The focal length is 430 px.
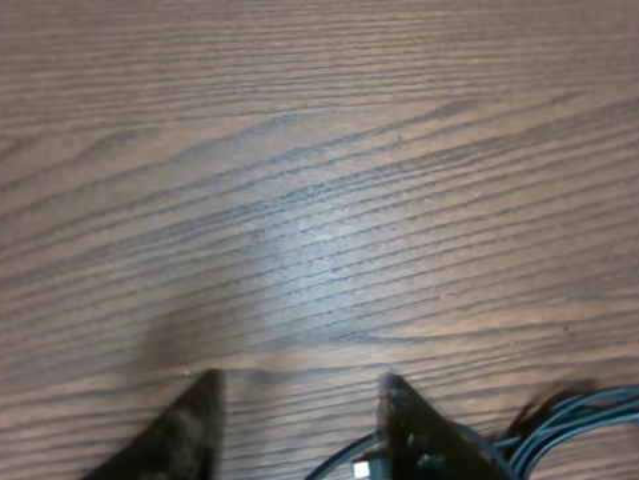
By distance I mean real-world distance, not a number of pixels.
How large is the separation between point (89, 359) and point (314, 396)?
10.8cm

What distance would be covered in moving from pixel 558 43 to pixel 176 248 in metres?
0.252

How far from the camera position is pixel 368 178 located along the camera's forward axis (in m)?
0.232

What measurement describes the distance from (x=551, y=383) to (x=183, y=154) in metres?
0.229

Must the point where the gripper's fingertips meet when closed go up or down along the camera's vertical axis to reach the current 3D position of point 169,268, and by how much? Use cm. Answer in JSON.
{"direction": "up", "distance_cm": 2.0}

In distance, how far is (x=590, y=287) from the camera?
245 millimetres

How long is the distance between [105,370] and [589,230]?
267 mm

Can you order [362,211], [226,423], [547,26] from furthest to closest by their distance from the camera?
[547,26]
[362,211]
[226,423]

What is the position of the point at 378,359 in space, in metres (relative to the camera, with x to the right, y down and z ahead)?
(0.030, 0.060, 0.220)

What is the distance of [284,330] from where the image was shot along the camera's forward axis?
0.703ft

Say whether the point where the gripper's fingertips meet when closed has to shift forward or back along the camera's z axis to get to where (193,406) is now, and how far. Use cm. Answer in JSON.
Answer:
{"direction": "back", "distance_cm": 2.2}

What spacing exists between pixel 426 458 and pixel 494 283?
189mm

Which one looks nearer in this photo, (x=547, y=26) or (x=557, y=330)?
(x=557, y=330)

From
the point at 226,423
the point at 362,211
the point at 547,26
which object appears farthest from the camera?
the point at 547,26

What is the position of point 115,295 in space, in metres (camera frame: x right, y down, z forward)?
(-0.098, 0.026, 0.203)

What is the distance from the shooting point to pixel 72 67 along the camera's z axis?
214mm

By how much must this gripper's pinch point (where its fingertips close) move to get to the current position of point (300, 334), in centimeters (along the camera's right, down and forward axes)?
(-0.6, 1.3, 12.0)

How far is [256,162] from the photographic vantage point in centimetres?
22.3

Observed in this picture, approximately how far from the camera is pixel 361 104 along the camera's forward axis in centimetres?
23.7

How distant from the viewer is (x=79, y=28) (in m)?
0.217

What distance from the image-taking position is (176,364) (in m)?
0.204

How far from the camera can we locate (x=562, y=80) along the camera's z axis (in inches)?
10.22

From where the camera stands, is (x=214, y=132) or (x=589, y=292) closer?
(x=214, y=132)

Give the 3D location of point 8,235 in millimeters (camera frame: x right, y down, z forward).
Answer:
(-147, -2, 199)

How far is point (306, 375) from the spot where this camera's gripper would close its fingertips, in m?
0.123

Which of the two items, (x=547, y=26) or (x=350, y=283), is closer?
(x=350, y=283)

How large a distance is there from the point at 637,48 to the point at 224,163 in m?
0.263
